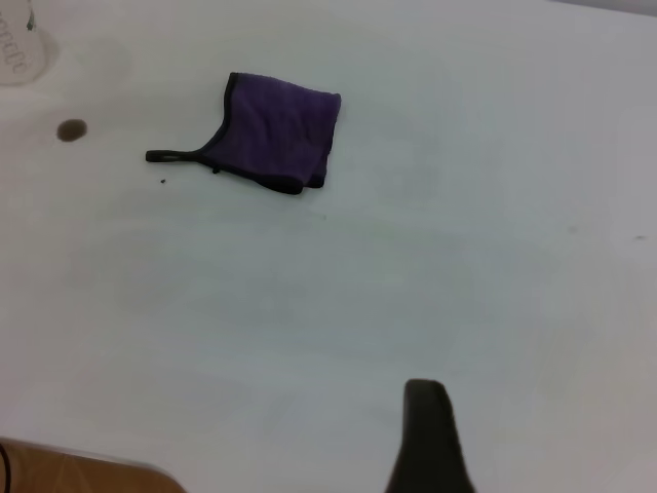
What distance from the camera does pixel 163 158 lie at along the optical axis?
22.88 inches

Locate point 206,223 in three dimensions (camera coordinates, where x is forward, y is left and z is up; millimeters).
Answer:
(549, 102, 25)

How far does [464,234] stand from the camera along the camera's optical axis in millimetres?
550

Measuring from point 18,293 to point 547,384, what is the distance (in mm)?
424

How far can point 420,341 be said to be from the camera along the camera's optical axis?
0.497 metres

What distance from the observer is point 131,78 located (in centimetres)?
63.3

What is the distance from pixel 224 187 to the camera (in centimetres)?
56.8

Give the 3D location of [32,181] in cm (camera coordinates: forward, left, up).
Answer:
(56.6, 26.1, 6.3)

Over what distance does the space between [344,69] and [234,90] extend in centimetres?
11.9

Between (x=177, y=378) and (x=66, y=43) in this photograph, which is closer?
(x=177, y=378)

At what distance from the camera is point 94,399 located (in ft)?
1.534

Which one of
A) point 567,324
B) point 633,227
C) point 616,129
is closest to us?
point 567,324

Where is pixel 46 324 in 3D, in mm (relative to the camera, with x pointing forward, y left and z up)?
(497, 218, -57)

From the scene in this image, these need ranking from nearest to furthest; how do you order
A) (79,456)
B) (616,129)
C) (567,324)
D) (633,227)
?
(79,456), (567,324), (633,227), (616,129)

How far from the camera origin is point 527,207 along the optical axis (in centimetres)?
56.7

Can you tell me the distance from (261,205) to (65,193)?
17.4 centimetres

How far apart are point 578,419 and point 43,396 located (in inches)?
15.65

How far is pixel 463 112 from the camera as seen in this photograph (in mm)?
623

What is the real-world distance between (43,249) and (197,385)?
0.184m

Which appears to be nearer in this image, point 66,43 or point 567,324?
point 567,324

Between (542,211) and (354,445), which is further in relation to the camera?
(542,211)

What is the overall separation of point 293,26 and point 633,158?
372mm

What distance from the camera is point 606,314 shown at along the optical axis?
515 millimetres
